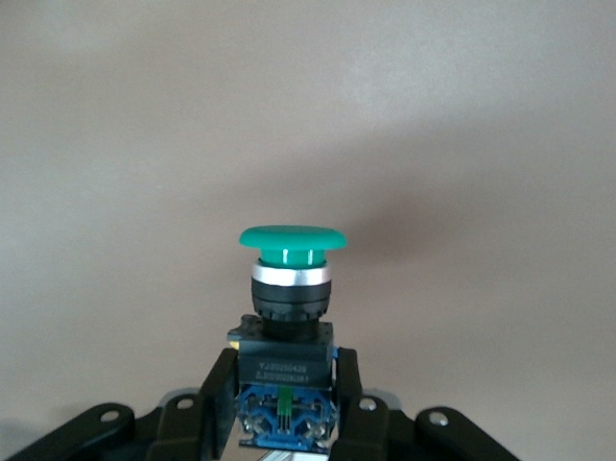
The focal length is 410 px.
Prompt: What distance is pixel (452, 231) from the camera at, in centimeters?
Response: 39.3 centimeters or so.

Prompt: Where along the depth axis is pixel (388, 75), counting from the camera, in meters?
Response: I'd estimate 0.366 meters.

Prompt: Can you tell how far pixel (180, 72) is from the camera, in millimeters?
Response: About 403 millimeters.

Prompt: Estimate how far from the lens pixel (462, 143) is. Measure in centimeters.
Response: Estimated at 36.9 centimeters.

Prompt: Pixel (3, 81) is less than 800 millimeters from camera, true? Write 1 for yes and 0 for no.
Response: 1

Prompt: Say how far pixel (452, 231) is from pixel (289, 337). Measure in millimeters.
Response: About 290 millimeters.

